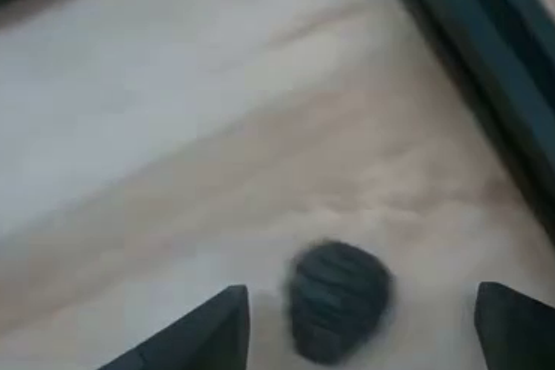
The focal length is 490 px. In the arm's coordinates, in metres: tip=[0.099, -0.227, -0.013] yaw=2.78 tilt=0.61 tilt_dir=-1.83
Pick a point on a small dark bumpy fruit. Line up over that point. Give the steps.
Small dark bumpy fruit: at (341, 282)
Spot straight below the gripper: (366, 301)
Offset right in the image ≈ -0.006 m
Offset up in the image ≈ 0.004 m
Image right, in the arm's axes = (cos(yaw), sin(yaw)) = (cos(2.78), sin(2.78)) = (-0.935, 0.354)
Image up, in the arm's axes = (-sin(yaw), cos(yaw)) = (-0.354, -0.935)
Move = offset right × image right + offset up × image up = -0.006 × (-0.935, 0.354) + 0.004 × (-0.354, -0.935) = (0.004, -0.006) m
Goal = tip + move = (0.099, -0.227) + (0.004, -0.006) = (0.103, -0.233) m
Distance to move = √(0.004² + (-0.006)²) = 0.007 m
Lined up to begin with (within 0.02 m)? 0.007 < 0.02, so yes
